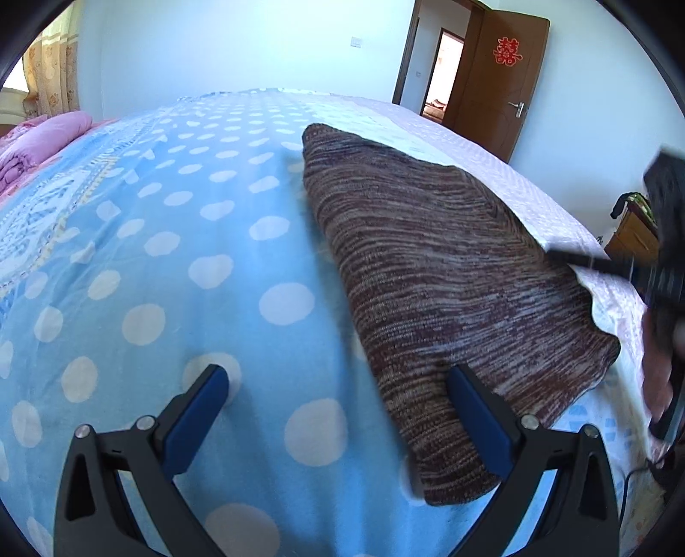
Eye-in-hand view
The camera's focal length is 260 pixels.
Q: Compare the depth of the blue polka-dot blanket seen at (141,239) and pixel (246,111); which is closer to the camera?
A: Going with the blue polka-dot blanket seen at (141,239).
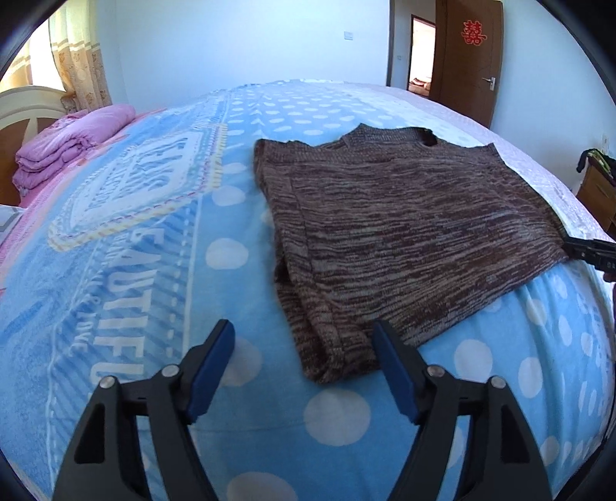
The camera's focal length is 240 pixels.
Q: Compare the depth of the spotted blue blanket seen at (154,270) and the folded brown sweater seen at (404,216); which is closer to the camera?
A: Going with the spotted blue blanket.
